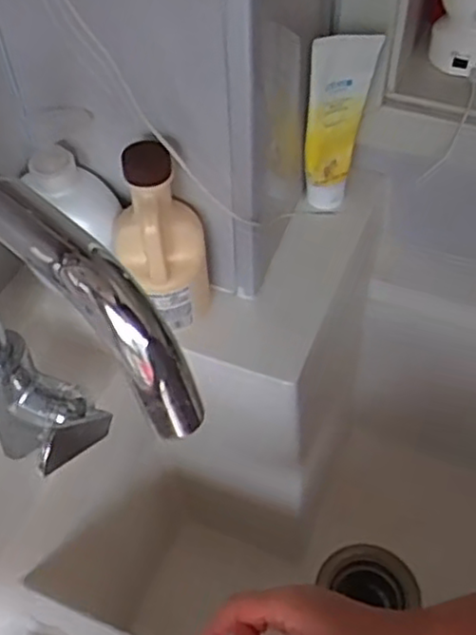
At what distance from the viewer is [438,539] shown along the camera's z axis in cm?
78.5

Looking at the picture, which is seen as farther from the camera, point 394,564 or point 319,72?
point 394,564

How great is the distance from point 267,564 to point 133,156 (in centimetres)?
50.0

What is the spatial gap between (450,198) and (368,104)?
127mm

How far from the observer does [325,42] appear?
54.8cm

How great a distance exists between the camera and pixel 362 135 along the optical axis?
0.68 meters

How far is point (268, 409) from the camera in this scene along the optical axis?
23.41 inches

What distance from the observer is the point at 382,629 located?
420 mm

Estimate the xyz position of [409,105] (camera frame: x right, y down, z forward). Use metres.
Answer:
(0.164, -0.203, 0.647)

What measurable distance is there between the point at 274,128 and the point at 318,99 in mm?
50

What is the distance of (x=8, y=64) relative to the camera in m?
0.48

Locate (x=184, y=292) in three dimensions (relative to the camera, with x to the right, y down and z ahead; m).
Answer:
(-0.042, -0.020, 0.546)

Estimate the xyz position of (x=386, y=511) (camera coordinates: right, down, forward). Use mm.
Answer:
(169, 221, 800)

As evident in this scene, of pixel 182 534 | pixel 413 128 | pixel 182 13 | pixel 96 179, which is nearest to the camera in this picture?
pixel 182 13

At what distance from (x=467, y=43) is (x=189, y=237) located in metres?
0.33

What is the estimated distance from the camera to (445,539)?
30.83 inches

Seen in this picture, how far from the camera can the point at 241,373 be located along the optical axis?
1.884 feet

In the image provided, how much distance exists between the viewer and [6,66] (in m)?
0.48

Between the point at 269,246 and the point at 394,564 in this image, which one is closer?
the point at 269,246

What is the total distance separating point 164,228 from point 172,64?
120mm

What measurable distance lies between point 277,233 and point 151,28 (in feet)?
0.70

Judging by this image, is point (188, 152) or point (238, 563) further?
point (238, 563)

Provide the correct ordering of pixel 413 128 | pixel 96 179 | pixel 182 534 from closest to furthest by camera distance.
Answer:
pixel 96 179 < pixel 413 128 < pixel 182 534
